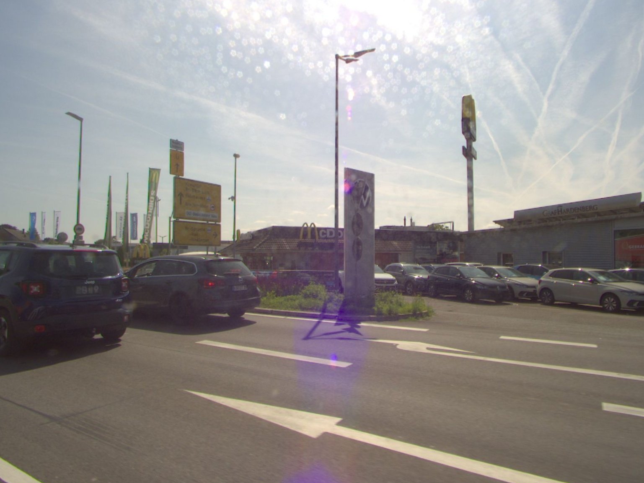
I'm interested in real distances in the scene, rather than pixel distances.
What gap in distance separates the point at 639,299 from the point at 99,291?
15.3 metres

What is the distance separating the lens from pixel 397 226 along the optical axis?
4233 cm

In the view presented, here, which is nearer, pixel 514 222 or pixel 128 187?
pixel 514 222

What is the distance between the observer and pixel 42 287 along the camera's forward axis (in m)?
5.77

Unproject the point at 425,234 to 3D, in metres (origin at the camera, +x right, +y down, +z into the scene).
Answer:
(9.01, -0.60, 35.55)

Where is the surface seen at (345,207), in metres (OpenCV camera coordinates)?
(0.68, -0.95, 12.08)

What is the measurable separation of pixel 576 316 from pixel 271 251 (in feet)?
64.7

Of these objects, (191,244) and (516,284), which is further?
(516,284)

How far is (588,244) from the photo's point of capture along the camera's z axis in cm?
1921

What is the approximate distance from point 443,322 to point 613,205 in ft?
46.1

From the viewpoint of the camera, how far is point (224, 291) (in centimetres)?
836

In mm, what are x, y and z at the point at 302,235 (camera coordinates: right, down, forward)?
(-1438, -430, 30532)

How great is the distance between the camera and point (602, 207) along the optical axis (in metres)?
19.0

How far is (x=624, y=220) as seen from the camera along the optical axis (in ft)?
58.3

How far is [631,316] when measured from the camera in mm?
12704

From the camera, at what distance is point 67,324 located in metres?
5.92

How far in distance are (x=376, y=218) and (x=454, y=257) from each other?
15936 mm

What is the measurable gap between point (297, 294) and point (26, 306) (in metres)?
7.99

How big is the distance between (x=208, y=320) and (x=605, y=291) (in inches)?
521

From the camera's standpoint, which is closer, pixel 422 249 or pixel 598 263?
pixel 598 263

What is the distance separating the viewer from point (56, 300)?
5960mm

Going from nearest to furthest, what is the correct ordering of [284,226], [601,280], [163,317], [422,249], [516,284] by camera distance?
[163,317] → [601,280] → [516,284] → [422,249] → [284,226]

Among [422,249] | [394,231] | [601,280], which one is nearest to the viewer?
[601,280]
